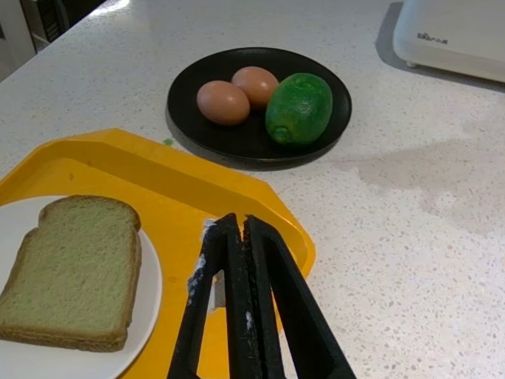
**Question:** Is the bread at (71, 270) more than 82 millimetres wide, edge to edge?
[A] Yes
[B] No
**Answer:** A

